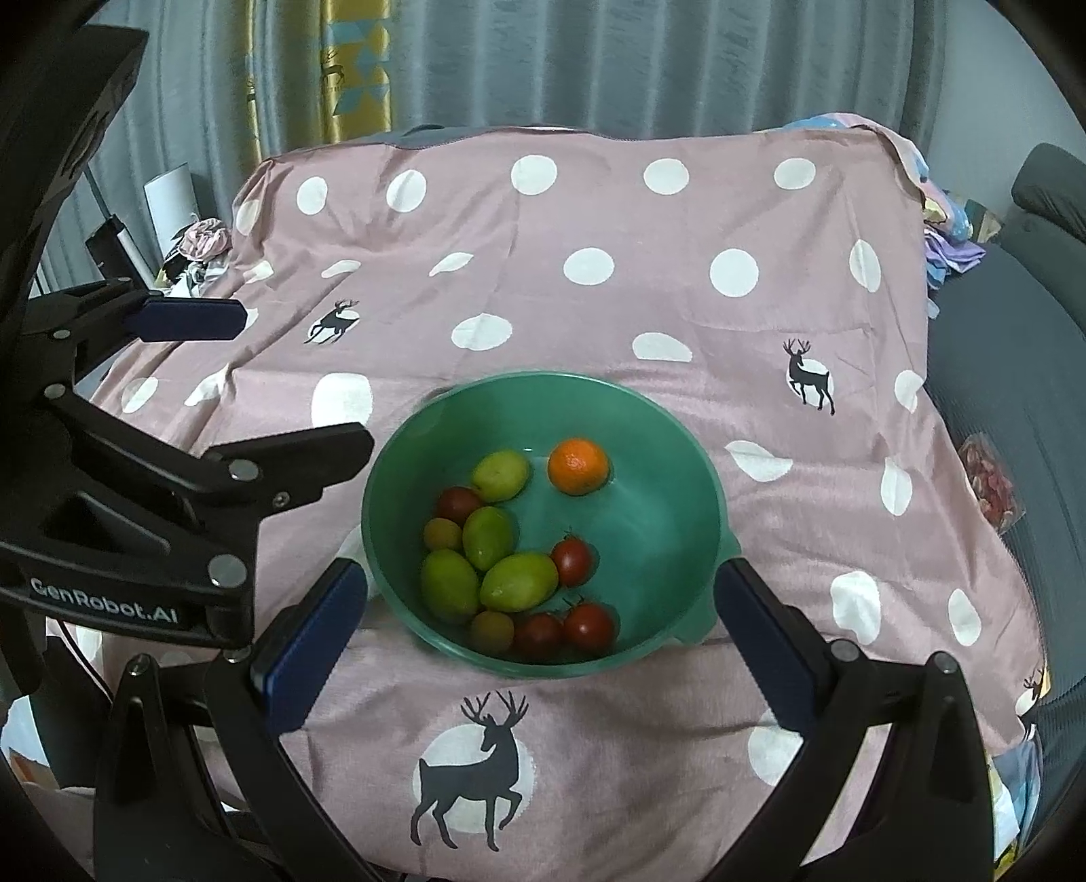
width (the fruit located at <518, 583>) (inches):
1.8
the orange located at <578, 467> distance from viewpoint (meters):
0.294
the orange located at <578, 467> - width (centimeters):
4.5
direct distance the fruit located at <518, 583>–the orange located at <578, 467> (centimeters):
9.7
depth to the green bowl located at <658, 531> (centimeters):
28.4
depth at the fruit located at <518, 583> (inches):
9.1
